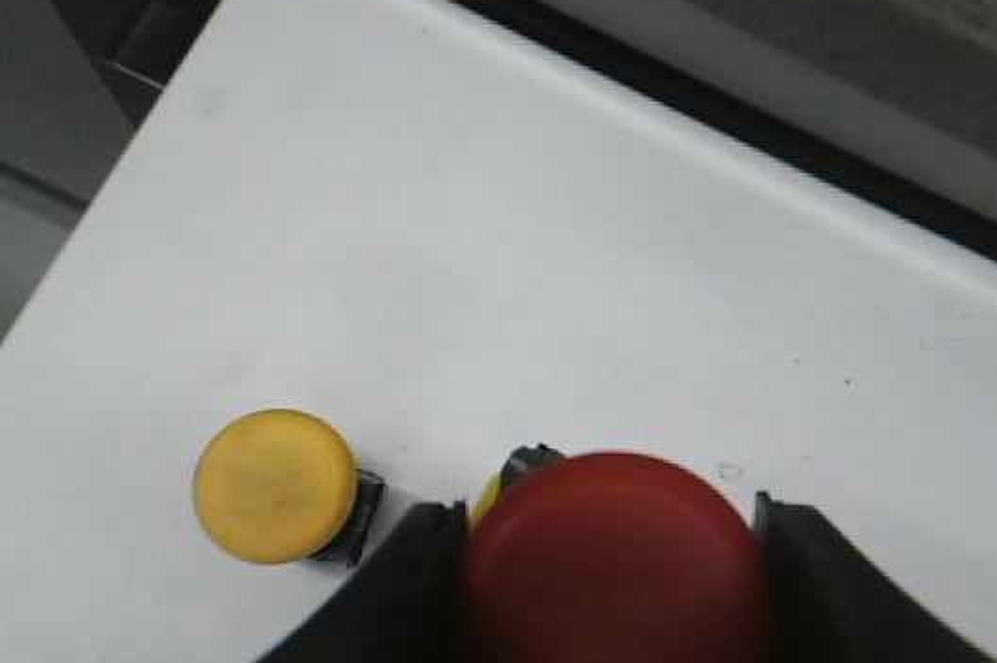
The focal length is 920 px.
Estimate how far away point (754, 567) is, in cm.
11.0
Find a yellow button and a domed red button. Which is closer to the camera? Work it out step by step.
Yellow button: pixel (274, 485), depth ≈ 22.3 cm
Domed red button: pixel (613, 626), depth ≈ 10.4 cm
Depths: 10.4 < 22.3
Closer to the camera: domed red button
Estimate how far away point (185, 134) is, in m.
0.318
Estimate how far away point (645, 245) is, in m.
0.334
